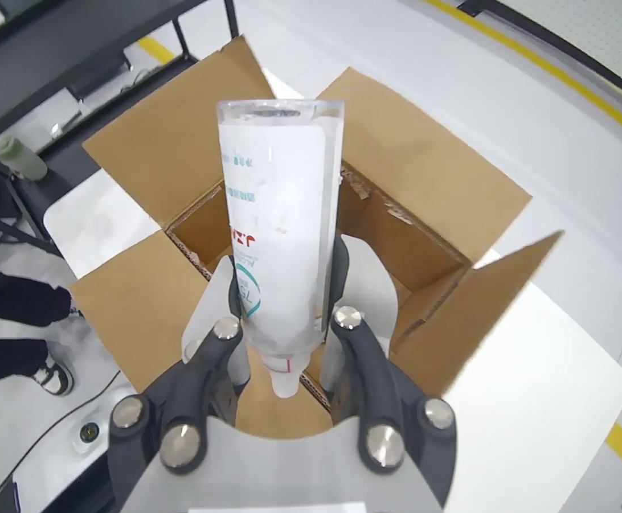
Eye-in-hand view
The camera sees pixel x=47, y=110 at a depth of 129.5 cm.
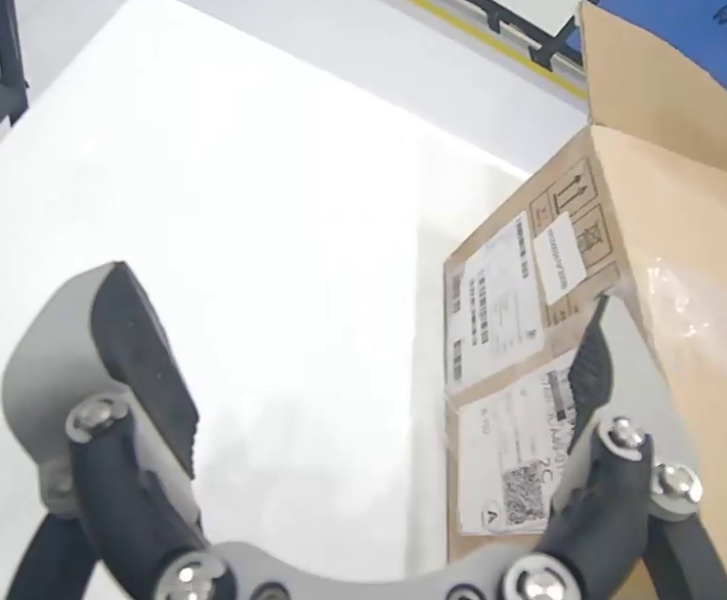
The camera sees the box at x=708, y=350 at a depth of 20.1 cm.
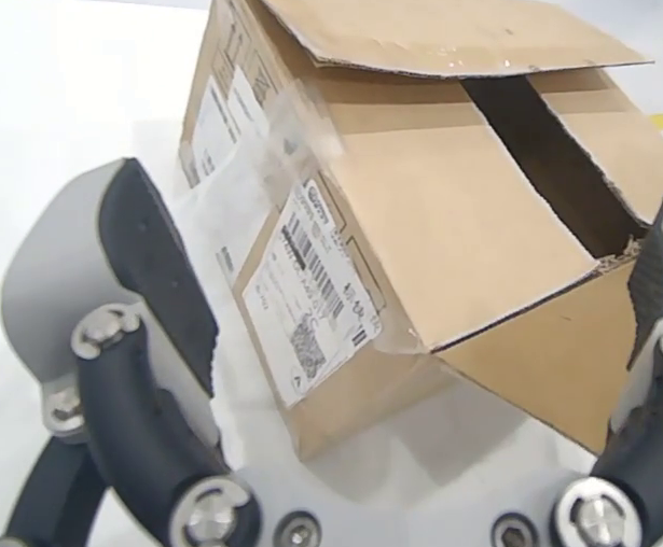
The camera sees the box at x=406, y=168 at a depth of 23.5 cm.
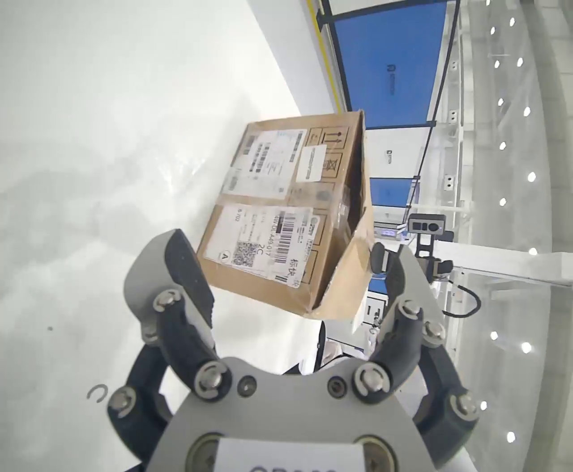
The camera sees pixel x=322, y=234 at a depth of 21.6 cm.
